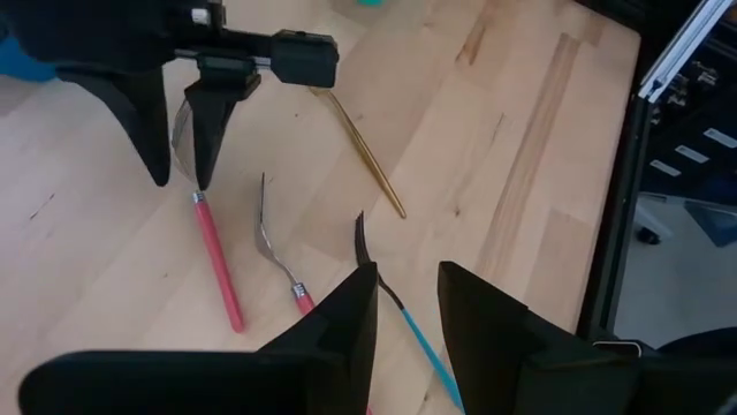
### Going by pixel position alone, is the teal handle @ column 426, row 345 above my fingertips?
No.

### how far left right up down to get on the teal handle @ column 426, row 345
Right: 1.1in; down: 4.9in.

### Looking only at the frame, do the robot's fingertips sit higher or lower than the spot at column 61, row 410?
Higher.

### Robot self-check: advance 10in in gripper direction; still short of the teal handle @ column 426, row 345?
No.

